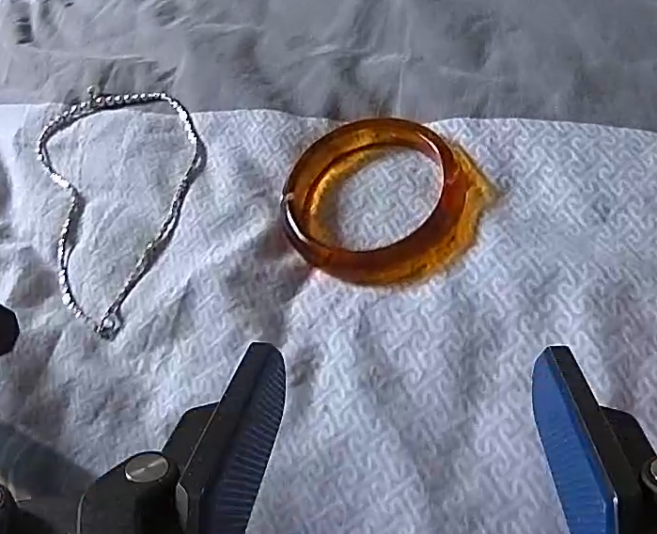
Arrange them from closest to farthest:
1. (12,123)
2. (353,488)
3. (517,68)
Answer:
(353,488) → (517,68) → (12,123)

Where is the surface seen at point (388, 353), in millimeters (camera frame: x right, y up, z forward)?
(20, -30, 200)

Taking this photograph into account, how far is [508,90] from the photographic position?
0.240 metres

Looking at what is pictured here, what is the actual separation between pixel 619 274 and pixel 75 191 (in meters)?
0.258

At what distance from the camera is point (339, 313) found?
213mm

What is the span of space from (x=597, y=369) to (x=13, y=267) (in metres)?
0.267

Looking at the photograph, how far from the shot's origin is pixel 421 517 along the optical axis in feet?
0.550

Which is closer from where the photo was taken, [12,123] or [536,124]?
[536,124]

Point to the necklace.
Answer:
[123,198]

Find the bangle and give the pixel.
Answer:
(383, 203)

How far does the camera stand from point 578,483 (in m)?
0.084

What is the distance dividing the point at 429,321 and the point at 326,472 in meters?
0.063

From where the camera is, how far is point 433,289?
0.206m

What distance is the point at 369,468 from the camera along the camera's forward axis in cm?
18.1

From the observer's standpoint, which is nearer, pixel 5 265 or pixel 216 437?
pixel 216 437

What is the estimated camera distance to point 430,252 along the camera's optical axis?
0.212 m

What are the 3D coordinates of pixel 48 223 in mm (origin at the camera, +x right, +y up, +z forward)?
(-147, 19, 278)

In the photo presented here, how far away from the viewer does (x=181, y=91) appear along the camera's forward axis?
0.299 meters
